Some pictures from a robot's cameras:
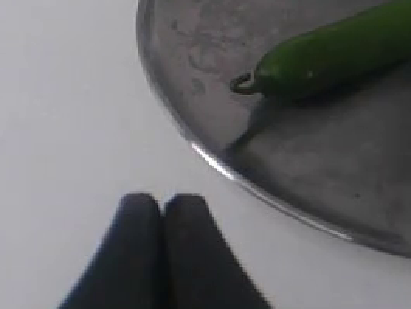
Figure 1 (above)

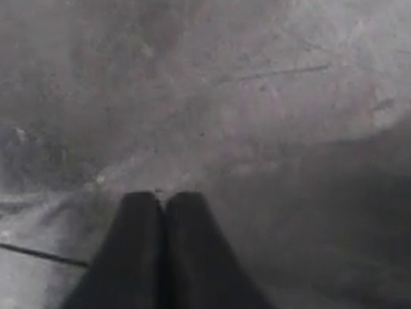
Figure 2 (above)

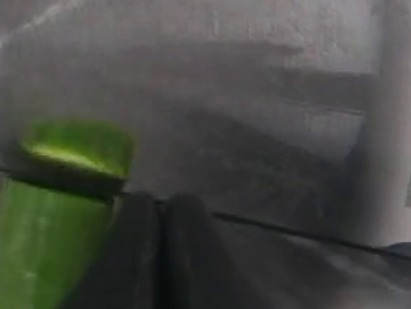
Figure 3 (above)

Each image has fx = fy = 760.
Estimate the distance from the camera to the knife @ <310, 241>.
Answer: 0.200 m.
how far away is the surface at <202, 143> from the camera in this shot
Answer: It's about 0.190 m away.
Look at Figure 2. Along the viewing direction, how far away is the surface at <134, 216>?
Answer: Estimated at 0.108 m.
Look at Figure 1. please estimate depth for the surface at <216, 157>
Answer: The camera is 0.292 m from the surface at <216, 157>.
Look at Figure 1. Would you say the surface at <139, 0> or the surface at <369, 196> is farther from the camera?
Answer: That would be the surface at <139, 0>.
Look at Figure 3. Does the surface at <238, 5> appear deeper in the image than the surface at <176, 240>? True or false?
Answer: true
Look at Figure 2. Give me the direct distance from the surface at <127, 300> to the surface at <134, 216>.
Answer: About 0.021 m apart.
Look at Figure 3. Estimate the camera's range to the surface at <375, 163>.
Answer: 0.210 m from the camera.
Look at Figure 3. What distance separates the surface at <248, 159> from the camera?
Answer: Looks like 0.194 m.
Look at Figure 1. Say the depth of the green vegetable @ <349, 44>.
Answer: Roughly 0.309 m.
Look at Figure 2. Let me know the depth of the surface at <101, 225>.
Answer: Estimated at 0.166 m.
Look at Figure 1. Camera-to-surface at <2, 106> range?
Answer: It's about 0.313 m away.
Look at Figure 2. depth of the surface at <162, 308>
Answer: I'd say 0.095 m.
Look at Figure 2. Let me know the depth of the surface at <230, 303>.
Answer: It's 0.088 m away.
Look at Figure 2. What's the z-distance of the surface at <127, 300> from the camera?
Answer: The depth is 0.088 m.
